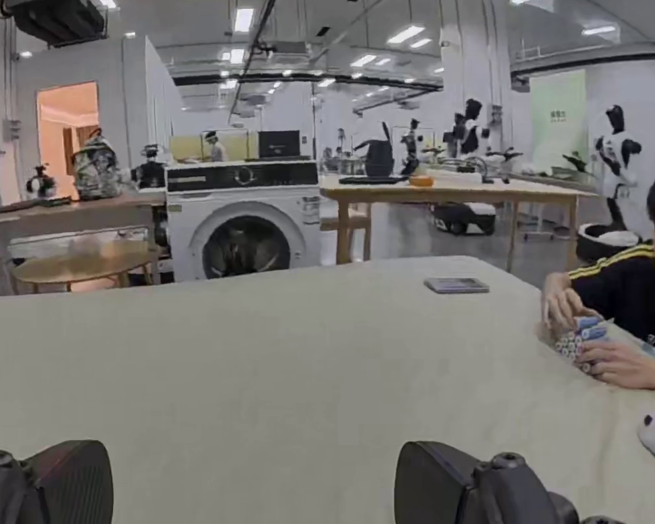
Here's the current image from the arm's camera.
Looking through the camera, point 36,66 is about 443.1 cm away.
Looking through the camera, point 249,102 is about 763.9 cm away.
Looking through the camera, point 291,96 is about 771.9 cm away.
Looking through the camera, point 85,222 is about 135.2 cm away.
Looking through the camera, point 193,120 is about 764.6 cm away.
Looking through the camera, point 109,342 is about 58.0 cm away.
